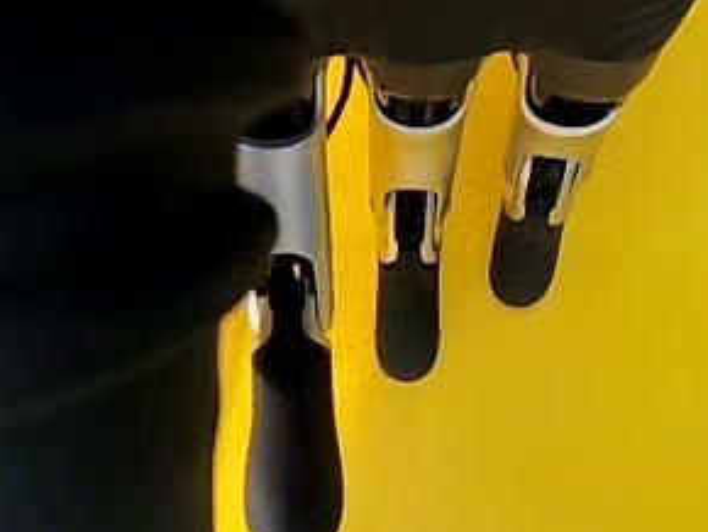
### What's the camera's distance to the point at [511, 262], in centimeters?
14.4

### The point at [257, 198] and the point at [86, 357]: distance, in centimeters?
2.1

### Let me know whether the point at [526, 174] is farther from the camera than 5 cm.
yes

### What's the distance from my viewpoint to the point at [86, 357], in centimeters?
5.2

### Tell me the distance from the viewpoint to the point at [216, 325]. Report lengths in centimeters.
6.0

